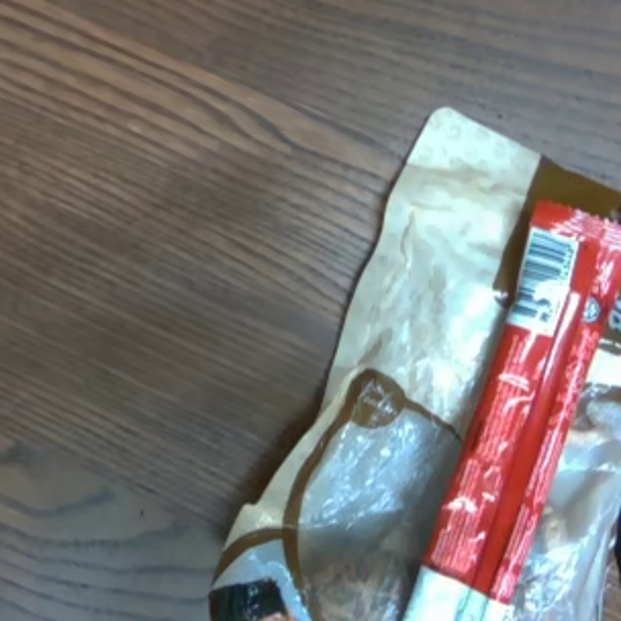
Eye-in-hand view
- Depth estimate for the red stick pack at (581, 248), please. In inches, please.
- 8.4 inches.
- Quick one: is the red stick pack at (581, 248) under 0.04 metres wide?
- Yes.
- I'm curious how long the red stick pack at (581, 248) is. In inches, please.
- 4.9 inches.
